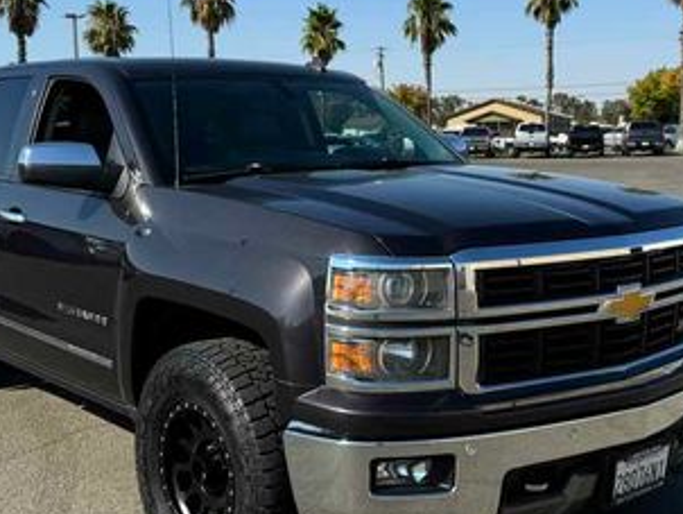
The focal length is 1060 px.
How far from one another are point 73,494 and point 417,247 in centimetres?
243

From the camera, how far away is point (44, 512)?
4.59 meters

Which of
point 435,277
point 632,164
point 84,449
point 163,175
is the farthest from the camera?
point 632,164

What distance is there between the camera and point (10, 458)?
532 cm

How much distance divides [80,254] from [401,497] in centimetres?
187

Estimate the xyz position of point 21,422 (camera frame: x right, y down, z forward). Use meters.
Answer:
(-1.79, 0.92, 5.94)

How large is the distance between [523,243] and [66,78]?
2.53 m

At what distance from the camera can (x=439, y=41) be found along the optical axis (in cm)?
6608

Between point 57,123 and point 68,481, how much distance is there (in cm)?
166

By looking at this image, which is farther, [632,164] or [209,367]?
[632,164]

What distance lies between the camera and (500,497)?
10.7ft

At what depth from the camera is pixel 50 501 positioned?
4.72 metres

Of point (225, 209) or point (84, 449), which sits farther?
point (84, 449)

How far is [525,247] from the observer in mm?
3284

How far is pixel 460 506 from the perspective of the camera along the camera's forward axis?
3199mm

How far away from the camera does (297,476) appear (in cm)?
326

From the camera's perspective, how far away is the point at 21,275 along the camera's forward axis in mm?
4849

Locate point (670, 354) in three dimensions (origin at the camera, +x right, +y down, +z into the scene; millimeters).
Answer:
(1158, 341, 3757)

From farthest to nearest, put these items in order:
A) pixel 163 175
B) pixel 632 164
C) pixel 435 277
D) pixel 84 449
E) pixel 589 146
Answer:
pixel 589 146 → pixel 632 164 → pixel 84 449 → pixel 163 175 → pixel 435 277

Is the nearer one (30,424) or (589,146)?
(30,424)

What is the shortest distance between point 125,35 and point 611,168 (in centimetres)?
3433

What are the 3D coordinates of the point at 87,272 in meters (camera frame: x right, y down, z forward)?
(-1.04, 0.06, 4.32)

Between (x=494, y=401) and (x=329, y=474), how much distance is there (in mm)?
540
